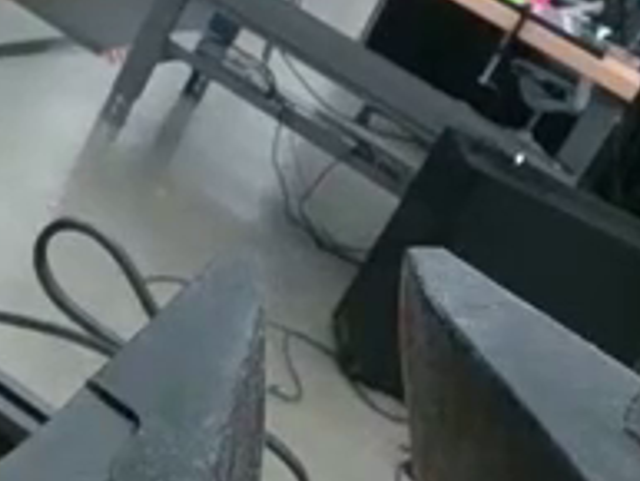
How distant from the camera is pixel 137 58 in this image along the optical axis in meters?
2.817

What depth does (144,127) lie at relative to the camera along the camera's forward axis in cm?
298.0

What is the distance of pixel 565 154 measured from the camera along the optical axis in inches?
105.26

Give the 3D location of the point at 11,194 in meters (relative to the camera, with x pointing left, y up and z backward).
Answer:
(0.669, 0.101, -2.309)

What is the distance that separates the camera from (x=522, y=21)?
2562 mm

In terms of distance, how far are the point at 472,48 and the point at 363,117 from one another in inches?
15.62

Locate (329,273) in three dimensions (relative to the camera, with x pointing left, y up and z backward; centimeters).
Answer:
(-2.1, -7.8, -277.2)

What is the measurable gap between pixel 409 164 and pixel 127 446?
312.1 cm

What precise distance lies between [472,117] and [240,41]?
0.814m

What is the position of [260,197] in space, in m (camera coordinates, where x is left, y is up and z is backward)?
(0.167, 0.122, -2.972)

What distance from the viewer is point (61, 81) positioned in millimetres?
2968

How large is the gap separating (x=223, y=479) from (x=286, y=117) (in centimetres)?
297.6

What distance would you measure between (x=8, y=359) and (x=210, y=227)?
225.5 centimetres

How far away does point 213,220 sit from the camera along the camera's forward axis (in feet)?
8.858

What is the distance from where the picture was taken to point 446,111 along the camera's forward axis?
2.810m

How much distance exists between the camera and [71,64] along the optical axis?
10.148 feet

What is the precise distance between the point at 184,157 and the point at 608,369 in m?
2.900

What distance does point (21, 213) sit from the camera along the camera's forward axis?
88.36 inches
